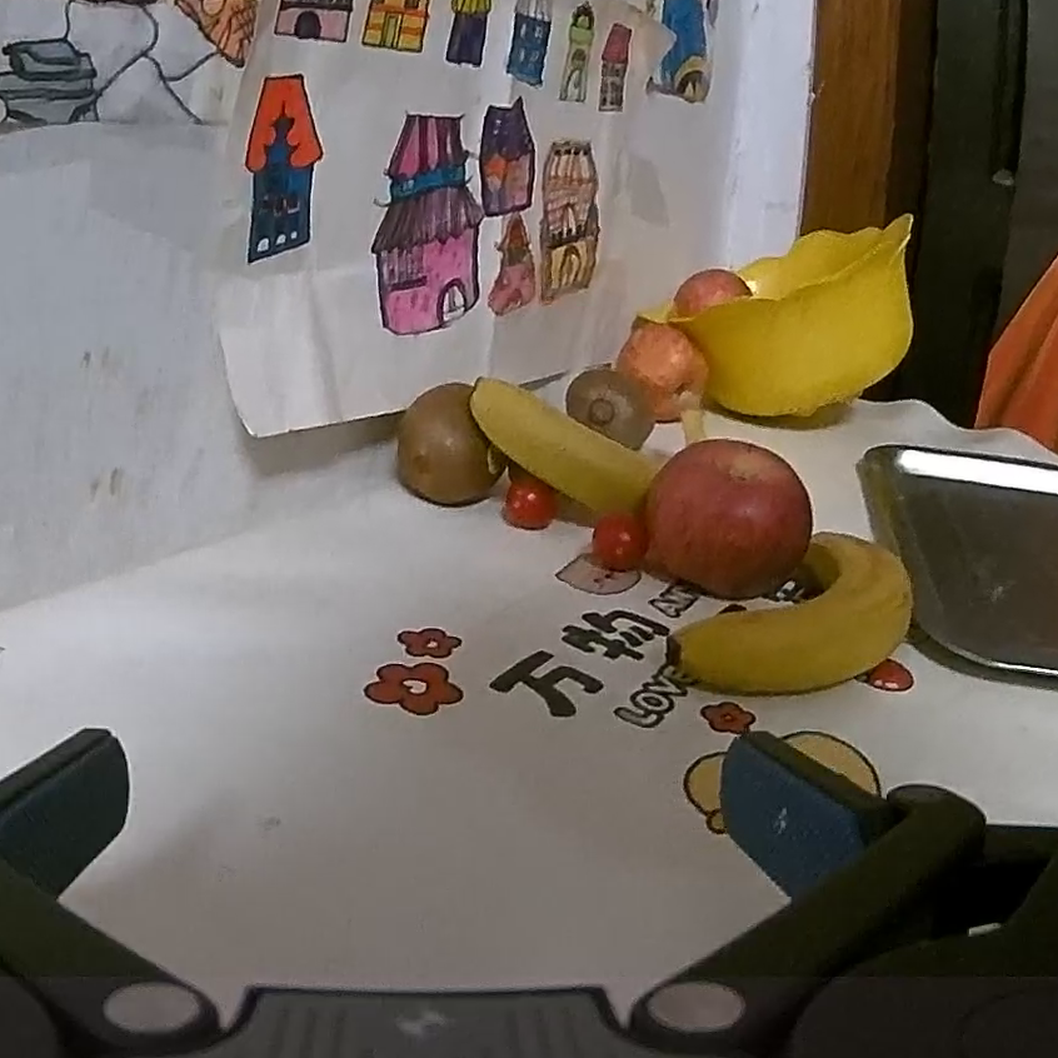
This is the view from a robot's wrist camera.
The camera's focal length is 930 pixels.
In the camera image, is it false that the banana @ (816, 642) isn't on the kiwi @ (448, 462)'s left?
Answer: No
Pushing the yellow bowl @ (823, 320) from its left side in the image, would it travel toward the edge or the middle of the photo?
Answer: The edge
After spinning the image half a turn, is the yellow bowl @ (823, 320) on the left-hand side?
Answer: Yes
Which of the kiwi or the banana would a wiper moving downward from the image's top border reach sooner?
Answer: The kiwi
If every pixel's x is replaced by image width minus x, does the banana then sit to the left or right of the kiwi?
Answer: Left
